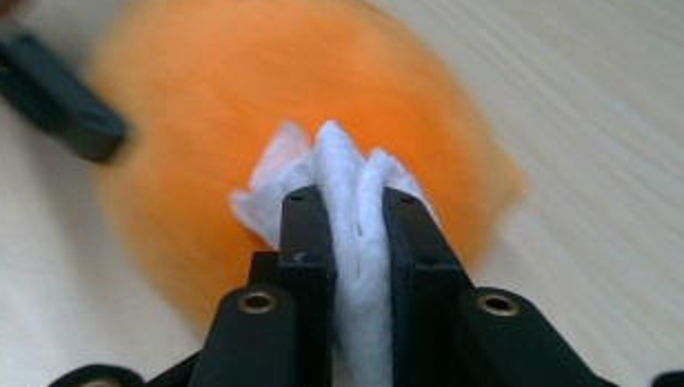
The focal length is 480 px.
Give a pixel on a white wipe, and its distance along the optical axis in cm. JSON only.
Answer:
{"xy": [351, 183], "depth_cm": 9.7}

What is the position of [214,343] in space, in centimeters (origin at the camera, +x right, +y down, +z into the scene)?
(-1.6, 1.9, 6.0)

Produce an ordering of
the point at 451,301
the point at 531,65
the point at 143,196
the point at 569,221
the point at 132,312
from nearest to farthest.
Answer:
1. the point at 451,301
2. the point at 143,196
3. the point at 132,312
4. the point at 569,221
5. the point at 531,65

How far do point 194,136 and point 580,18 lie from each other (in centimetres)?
32.0

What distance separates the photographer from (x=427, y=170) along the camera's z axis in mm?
118

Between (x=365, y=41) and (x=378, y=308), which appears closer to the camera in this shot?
(x=378, y=308)

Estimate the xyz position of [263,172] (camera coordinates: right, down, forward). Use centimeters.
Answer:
(-1.8, -0.5, 11.1)

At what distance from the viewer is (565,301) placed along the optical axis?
21.0cm

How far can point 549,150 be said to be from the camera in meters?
0.26

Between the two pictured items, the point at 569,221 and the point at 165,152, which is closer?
the point at 165,152

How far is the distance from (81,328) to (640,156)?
0.927 ft

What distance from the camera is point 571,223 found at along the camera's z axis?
0.24m

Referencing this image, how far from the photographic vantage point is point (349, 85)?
125mm

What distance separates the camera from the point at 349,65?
0.419 ft

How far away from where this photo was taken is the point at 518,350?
2.40 inches

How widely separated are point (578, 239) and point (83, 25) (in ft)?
0.91

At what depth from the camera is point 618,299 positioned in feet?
0.71

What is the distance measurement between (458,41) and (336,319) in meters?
0.26
